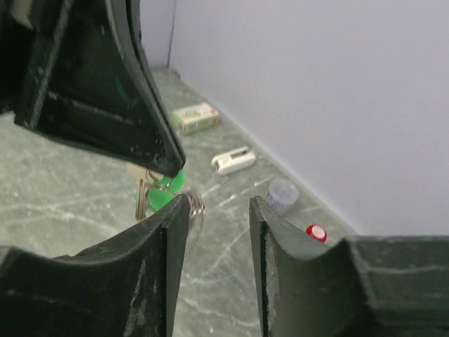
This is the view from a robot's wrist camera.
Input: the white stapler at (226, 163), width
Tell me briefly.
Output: roughly 1.9 inches
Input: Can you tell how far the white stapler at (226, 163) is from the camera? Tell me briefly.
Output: Close to 23.4 inches.
